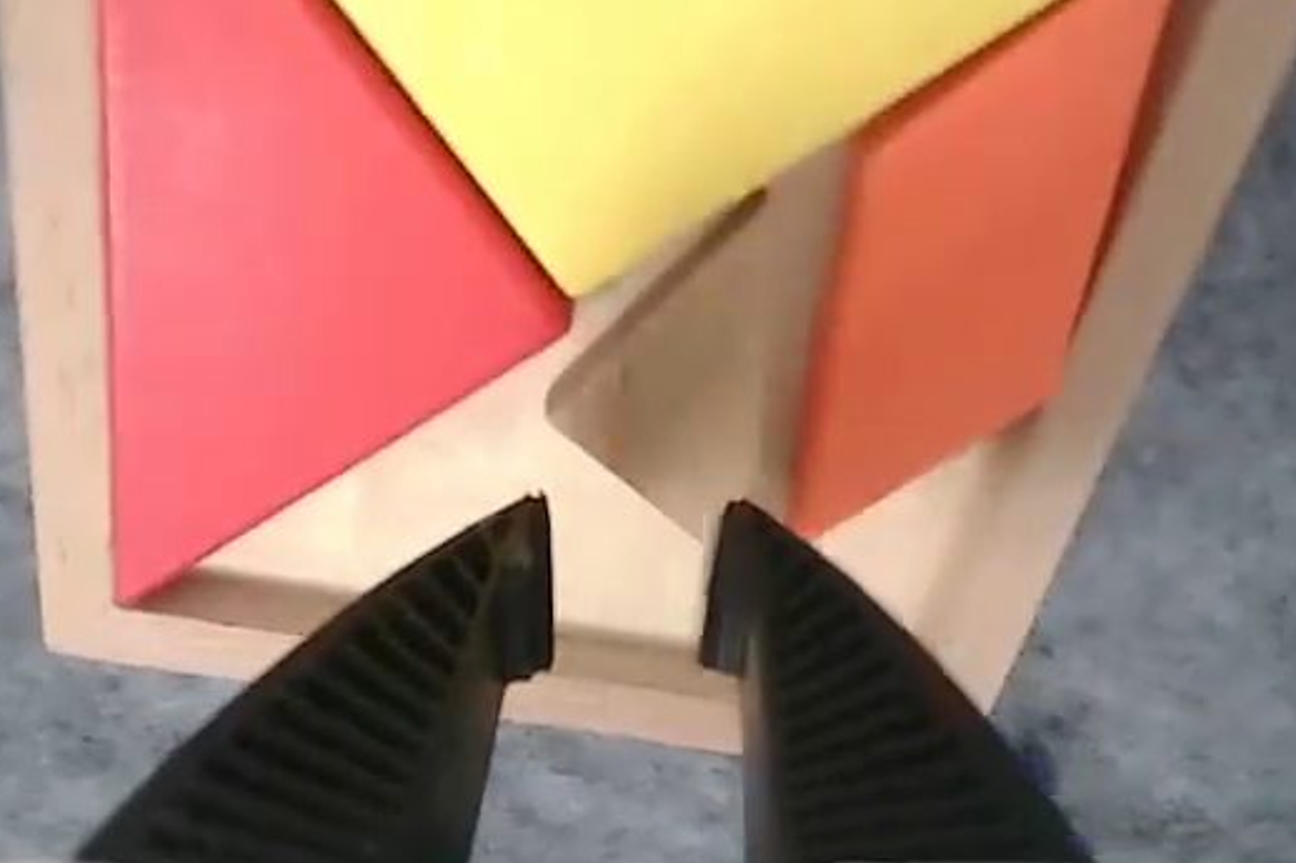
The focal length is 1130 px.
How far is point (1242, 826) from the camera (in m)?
0.17
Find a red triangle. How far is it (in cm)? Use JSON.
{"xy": [276, 233], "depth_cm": 12.1}
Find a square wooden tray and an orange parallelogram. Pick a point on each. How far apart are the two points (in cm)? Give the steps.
Square wooden tray: pixel (36, 383), depth ≈ 13.2 cm
Orange parallelogram: pixel (961, 256), depth ≈ 11.8 cm
Difference in the image plane ≈ 10.4 cm
Depth difference = 13.2 − 11.8 = 1.4 cm
Straight-line distance = √(difference in the image plane² + depth difference²) = √(10.4² + 1.4²) = 10.5 cm
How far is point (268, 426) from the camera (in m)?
0.13
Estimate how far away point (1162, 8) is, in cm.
10.7
